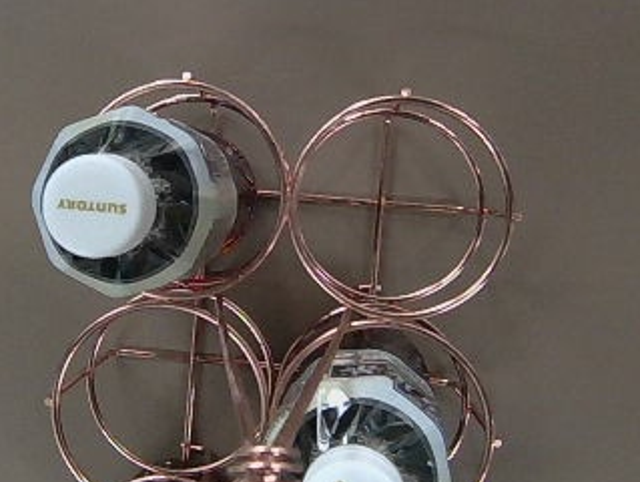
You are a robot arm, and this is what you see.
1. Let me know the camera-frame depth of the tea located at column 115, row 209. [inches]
10.2 in
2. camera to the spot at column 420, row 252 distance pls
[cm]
47.8 cm
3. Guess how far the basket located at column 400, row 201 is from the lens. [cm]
47.5 cm
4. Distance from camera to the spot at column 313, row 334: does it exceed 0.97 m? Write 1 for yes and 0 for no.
0
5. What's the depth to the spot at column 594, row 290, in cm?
48.0 cm
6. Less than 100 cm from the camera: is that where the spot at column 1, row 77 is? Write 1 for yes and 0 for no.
1
